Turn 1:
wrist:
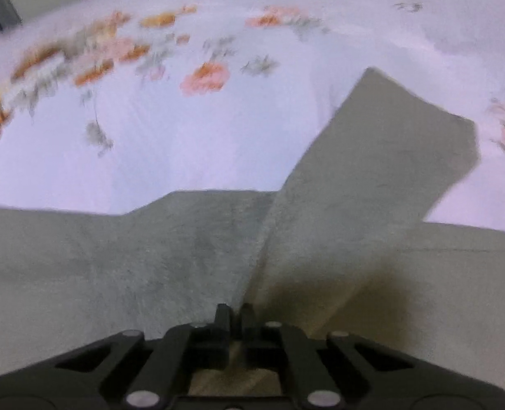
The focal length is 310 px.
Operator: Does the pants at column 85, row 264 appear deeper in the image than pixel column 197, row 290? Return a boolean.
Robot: true
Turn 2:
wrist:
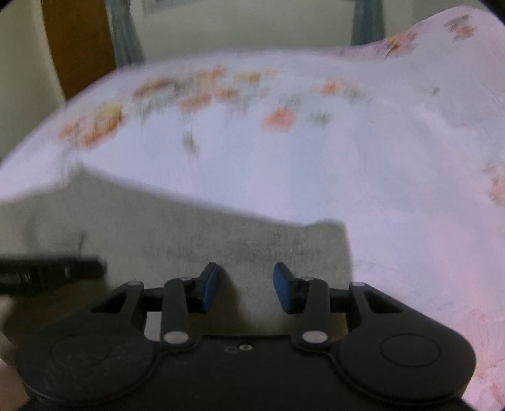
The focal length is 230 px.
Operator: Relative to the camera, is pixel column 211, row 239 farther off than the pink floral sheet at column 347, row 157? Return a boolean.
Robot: false
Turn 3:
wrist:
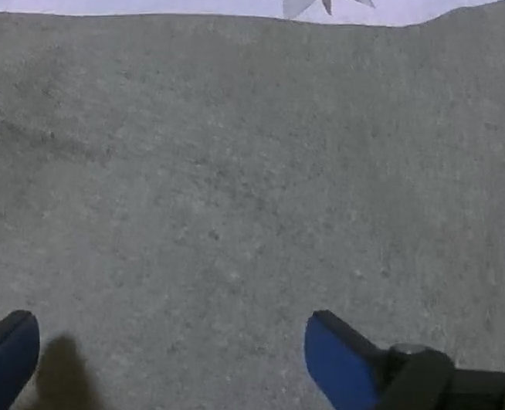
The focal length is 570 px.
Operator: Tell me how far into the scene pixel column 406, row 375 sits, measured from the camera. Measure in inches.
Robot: 3.5
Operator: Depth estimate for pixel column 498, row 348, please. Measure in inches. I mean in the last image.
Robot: 6.1
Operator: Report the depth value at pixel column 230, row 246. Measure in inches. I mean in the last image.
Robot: 7.2
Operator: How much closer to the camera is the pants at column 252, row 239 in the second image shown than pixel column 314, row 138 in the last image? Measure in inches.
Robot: 1.9
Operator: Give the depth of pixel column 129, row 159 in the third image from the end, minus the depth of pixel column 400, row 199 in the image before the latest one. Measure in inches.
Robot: 2.6
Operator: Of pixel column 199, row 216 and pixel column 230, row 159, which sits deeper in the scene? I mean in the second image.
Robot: pixel column 230, row 159
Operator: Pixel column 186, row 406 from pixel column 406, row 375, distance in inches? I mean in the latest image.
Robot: 3.2
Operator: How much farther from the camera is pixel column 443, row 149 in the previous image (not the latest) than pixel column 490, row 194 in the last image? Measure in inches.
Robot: 3.0
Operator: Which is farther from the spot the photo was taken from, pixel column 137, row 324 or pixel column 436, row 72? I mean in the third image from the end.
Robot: pixel column 436, row 72
